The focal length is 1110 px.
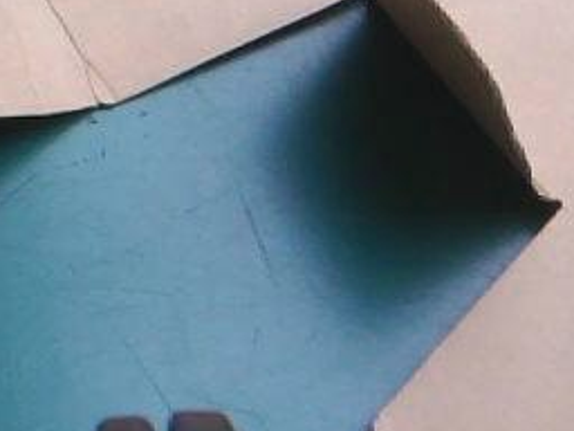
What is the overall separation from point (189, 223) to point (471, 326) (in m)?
0.089

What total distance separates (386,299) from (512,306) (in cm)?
3.7

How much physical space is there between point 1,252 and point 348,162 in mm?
113

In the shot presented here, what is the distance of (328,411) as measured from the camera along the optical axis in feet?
1.052

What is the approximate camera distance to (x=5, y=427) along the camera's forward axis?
305mm

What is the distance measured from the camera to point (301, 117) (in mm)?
363

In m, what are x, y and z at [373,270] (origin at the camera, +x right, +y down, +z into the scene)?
(0.026, 0.017, 0.342)

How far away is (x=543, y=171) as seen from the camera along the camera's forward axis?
0.366m

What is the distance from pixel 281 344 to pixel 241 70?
9.6 cm

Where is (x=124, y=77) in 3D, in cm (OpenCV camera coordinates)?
(-5.3, -4.6, 36.1)

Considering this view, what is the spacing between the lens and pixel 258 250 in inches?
13.40

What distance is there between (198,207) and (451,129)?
0.088 m

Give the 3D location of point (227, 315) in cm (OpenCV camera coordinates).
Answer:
(-1.8, 3.0, 32.9)

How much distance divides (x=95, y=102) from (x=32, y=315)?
76mm

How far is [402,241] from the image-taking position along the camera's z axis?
13.71 inches

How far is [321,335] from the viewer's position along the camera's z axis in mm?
331

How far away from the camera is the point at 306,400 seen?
1.053ft

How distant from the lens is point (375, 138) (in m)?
0.363
